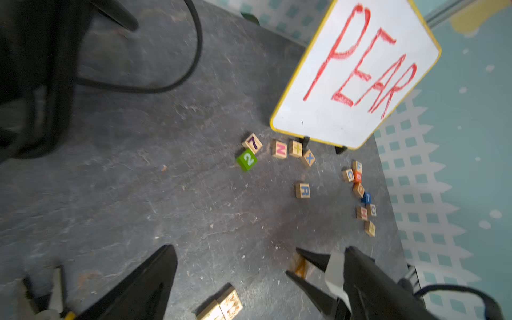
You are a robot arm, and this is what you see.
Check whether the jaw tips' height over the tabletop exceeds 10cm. yes
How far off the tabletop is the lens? around 29.7cm
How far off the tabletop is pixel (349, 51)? around 16.8cm
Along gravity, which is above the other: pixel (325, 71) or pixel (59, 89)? pixel (325, 71)
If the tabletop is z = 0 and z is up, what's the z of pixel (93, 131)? around 0.0cm
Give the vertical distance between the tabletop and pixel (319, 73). around 12.8cm
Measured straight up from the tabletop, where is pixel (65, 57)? around 10.8cm
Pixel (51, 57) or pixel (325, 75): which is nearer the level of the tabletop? pixel (51, 57)
